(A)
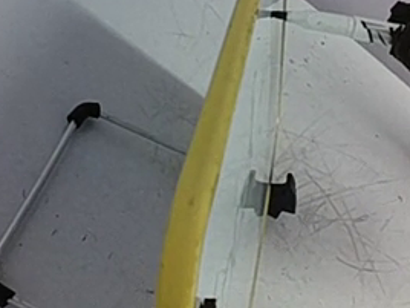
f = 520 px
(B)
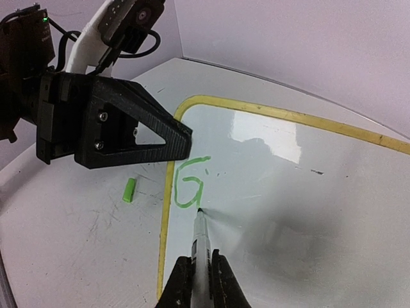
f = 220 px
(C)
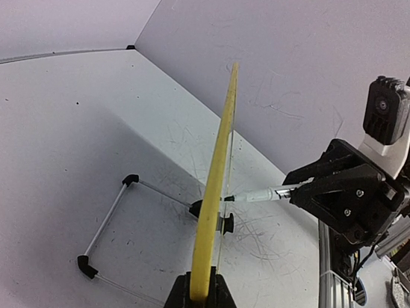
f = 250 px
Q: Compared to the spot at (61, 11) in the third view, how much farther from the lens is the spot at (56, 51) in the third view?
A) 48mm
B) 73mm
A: B)
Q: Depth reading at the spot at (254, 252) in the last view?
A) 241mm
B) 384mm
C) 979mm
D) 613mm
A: B)
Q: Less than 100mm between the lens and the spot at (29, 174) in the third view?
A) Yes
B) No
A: B)
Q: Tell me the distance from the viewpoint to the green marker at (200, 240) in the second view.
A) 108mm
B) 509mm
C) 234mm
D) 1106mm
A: A)
